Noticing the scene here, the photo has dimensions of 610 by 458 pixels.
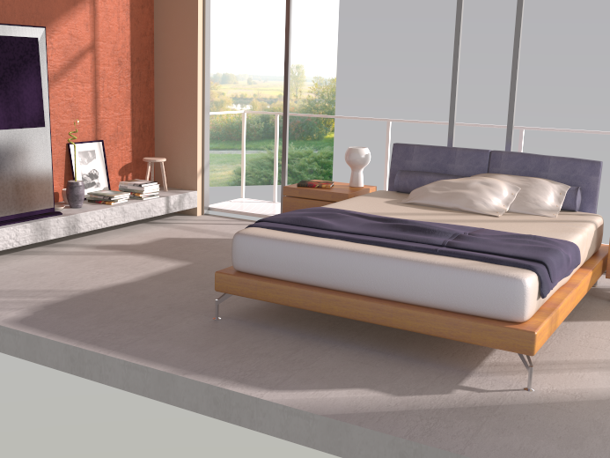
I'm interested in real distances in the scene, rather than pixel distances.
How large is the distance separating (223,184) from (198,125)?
17899 millimetres

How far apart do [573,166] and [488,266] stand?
2.24 m

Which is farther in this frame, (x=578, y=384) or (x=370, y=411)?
(x=578, y=384)

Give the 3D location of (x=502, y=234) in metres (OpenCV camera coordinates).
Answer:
(1.19, 0.03, 4.76)

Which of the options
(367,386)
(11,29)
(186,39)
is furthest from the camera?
(186,39)

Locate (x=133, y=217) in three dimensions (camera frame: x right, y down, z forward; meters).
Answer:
(-1.64, -0.11, 7.38)

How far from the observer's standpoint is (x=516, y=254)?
430cm

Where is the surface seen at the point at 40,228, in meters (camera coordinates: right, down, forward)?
(-2.19, 0.00, 6.40)

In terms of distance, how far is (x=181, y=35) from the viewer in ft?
26.2

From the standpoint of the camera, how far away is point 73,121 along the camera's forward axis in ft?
24.1

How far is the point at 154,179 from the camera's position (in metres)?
8.47

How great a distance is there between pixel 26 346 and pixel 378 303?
6.82 feet

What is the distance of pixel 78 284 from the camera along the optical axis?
18.3ft

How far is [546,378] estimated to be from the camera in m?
4.14

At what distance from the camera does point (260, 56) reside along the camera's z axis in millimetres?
25483

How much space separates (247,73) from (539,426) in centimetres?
2288

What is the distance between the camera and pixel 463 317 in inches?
162

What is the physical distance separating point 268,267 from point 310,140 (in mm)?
22254

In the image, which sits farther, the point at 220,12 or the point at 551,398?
the point at 220,12

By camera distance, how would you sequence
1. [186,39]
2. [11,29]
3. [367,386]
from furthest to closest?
1. [186,39]
2. [11,29]
3. [367,386]

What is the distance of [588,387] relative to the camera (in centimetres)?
404

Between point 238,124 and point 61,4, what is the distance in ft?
61.4

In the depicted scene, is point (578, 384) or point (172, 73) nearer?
point (578, 384)
